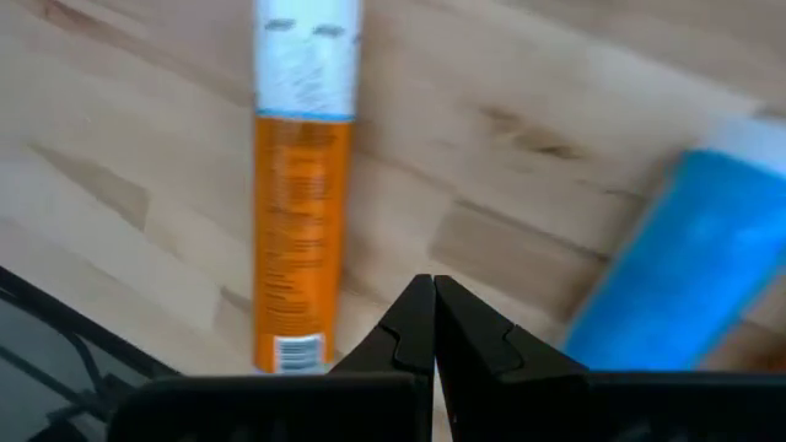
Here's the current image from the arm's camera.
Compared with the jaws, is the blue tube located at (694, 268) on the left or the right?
Right.
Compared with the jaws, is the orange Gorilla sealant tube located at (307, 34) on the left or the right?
Left.
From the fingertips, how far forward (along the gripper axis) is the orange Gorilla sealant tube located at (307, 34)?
Around 8.9 cm.
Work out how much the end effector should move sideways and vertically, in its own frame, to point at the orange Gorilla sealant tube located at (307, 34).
Left: 4.9 cm, up: 7.1 cm.
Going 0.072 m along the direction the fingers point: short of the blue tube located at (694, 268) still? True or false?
False.
